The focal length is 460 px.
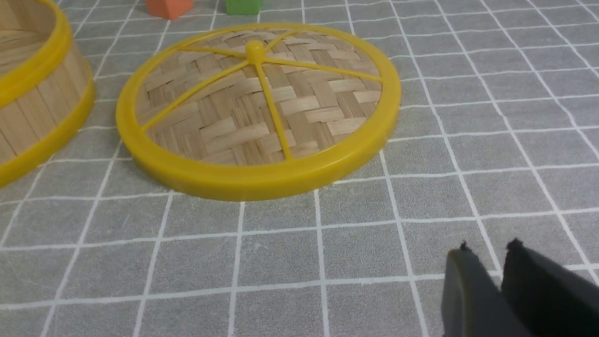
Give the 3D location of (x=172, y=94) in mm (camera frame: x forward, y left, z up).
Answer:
(358, 98, 57)

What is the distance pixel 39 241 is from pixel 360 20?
1.178 feet

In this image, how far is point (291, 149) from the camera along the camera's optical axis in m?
0.307

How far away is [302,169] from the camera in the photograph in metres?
0.297

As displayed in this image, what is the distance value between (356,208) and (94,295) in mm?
161

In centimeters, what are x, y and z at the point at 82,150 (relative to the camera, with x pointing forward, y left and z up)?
(35.6, 16.5, 1.3)

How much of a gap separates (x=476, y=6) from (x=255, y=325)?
16.27 inches

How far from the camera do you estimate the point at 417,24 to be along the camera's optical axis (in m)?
0.470

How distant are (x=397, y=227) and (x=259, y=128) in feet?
0.378

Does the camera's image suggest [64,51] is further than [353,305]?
Yes

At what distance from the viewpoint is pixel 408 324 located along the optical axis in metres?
0.232

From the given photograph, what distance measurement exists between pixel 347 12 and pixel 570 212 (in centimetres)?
31.7

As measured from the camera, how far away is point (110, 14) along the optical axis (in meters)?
0.541

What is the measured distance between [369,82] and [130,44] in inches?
10.41

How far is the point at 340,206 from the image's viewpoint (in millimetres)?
294

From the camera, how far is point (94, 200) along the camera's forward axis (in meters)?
0.316

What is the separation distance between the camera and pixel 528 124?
34.0 cm

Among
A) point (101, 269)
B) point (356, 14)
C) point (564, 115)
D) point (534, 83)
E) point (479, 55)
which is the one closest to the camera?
point (101, 269)

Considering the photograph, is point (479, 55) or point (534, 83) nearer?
point (534, 83)

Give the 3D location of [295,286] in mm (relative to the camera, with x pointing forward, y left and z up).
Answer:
(253, 2, -65)

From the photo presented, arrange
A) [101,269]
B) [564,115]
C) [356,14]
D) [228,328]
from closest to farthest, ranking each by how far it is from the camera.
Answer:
1. [228,328]
2. [101,269]
3. [564,115]
4. [356,14]

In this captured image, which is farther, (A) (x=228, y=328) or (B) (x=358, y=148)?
(B) (x=358, y=148)

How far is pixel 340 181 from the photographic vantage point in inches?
12.23
